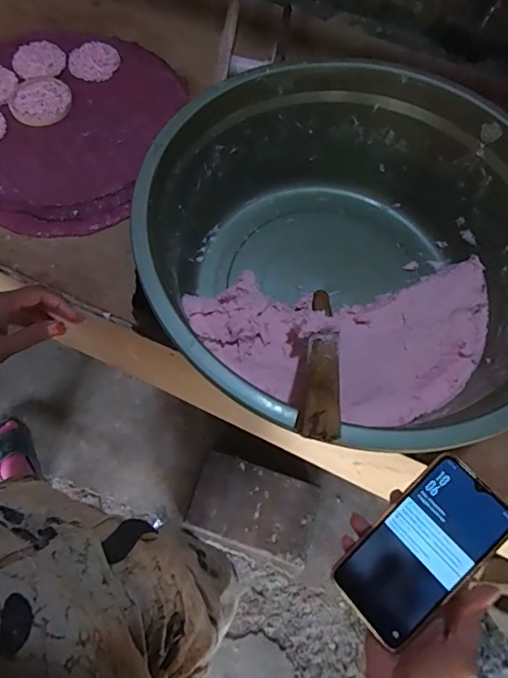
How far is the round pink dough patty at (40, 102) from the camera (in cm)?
69.1
